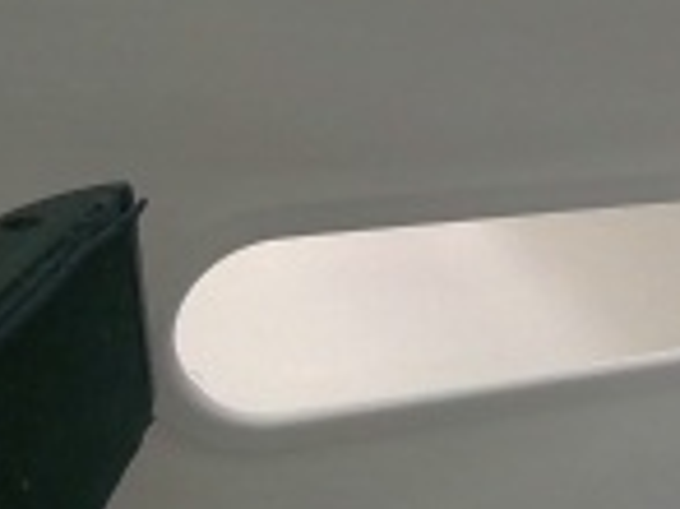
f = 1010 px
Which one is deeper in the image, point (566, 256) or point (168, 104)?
point (566, 256)
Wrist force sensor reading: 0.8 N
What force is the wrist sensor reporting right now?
The wrist sensor is reporting a force of 0.8 N.
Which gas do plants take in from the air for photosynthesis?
Carbon dioxide
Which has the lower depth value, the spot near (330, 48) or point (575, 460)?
spot near (330, 48)
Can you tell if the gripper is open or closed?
No, too little is in view to tell whether it is open or closed.
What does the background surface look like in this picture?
Plain, smooth and grey
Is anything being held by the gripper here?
Nothing that can be seen
